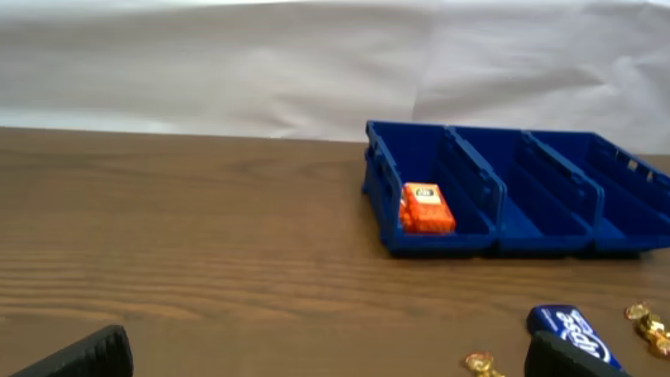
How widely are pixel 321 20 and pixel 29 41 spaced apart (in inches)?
15.03

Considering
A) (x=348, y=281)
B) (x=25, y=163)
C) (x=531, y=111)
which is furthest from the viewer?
(x=531, y=111)

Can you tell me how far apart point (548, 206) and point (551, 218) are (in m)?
0.014

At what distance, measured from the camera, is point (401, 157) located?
512mm

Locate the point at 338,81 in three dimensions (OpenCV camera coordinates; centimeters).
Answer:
(0.4, -15.0, 58.2)

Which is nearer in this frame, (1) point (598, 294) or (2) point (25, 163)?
(1) point (598, 294)

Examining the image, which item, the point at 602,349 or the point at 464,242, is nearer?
the point at 602,349

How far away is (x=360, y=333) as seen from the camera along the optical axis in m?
0.315

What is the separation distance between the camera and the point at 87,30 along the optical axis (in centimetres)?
52.3

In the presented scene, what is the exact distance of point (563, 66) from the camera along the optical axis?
0.601m

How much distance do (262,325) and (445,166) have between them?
28.5 cm

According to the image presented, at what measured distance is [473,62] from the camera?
0.584 metres

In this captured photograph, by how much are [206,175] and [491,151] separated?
358mm

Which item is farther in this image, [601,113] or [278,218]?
[601,113]

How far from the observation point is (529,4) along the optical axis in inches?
21.67

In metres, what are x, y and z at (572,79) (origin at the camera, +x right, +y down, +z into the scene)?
(0.346, -0.159, 0.614)

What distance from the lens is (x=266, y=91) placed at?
0.583m

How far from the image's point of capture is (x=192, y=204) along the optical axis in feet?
1.460

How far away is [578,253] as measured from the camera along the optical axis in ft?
1.390

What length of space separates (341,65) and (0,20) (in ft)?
1.445

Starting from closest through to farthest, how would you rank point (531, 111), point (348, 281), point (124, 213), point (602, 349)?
1. point (602, 349)
2. point (348, 281)
3. point (124, 213)
4. point (531, 111)

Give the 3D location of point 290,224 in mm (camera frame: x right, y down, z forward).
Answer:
(-48, 38, 431)

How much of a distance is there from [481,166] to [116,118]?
1.628ft
